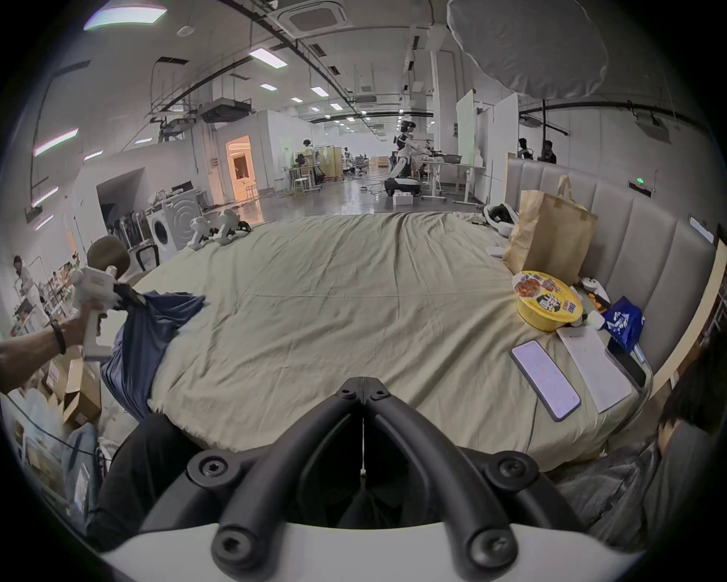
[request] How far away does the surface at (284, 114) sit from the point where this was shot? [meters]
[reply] Looks like 5.336 meters.
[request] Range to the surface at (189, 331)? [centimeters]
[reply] Depth: 40.8 centimeters.
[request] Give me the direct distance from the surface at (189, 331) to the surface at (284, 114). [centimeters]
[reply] Looks like 811.6 centimeters.
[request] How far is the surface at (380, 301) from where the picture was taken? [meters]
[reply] The camera is 0.473 meters from the surface at (380, 301).
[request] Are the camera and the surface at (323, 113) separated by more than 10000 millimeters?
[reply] No
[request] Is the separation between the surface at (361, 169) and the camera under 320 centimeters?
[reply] No
